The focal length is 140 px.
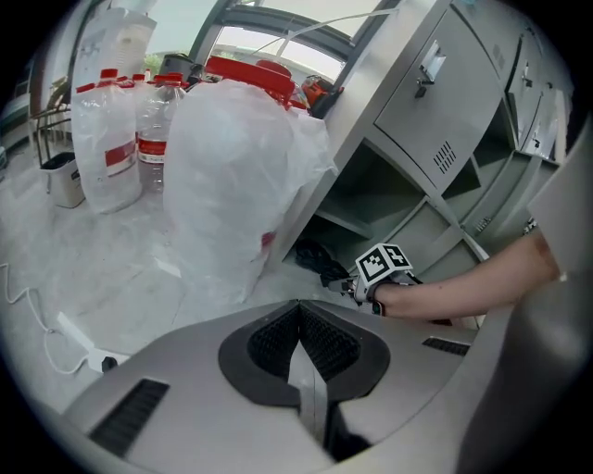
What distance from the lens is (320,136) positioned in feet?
0.523

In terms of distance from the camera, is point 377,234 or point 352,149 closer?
point 352,149

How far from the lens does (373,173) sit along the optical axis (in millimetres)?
539

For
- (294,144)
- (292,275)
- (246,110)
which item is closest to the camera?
(246,110)

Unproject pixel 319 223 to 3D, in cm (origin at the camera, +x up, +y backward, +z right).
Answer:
(6.4, -75.8, 12.1)

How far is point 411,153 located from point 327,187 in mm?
210

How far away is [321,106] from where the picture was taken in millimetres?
499

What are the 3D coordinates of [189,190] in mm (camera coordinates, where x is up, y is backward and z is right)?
(62, -159, -147)

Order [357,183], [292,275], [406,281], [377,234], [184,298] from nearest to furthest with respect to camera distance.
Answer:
[406,281] → [184,298] → [377,234] → [292,275] → [357,183]

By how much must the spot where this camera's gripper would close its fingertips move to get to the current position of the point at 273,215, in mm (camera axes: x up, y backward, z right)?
(85, -109, -45)

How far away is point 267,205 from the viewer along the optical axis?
0.193m

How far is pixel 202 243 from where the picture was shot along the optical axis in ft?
0.712

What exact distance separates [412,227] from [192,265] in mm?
570

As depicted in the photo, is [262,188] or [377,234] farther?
[377,234]

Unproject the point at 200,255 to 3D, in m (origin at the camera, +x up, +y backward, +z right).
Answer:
(-0.040, -0.239, -0.187)

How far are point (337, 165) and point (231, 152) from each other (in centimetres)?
21.0

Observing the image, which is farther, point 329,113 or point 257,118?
point 329,113

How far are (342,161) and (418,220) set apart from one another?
27.8 centimetres

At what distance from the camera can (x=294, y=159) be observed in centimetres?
15.8

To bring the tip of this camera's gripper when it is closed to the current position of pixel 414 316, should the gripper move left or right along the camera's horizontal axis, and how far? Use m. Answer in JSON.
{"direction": "right", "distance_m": 0.200}

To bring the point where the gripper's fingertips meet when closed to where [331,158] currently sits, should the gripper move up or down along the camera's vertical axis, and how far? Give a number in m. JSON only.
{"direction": "up", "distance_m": 0.142}

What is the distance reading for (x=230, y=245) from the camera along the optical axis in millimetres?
235

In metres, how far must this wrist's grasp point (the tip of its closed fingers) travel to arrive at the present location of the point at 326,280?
0.294

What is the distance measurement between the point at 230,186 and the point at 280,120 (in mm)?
99

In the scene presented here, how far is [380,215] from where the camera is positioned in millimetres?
464

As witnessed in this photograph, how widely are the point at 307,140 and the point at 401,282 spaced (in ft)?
0.973

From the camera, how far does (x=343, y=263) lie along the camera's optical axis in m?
0.581
